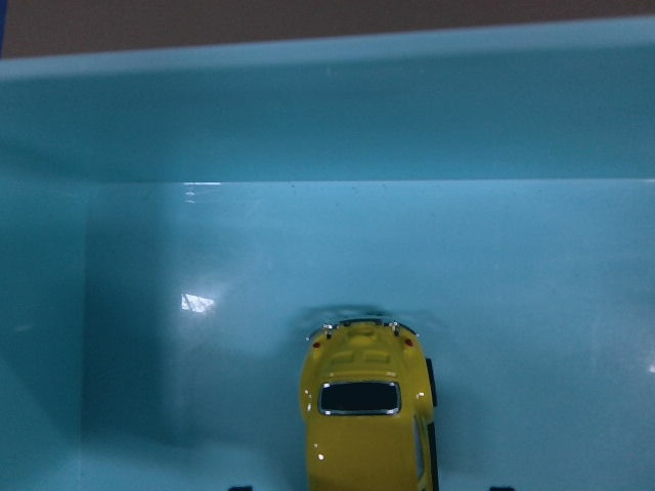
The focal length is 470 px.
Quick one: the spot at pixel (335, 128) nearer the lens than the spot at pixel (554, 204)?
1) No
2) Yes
2)
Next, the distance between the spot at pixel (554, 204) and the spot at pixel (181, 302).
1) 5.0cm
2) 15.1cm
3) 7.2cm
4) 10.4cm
2)
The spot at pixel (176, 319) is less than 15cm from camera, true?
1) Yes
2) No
2)
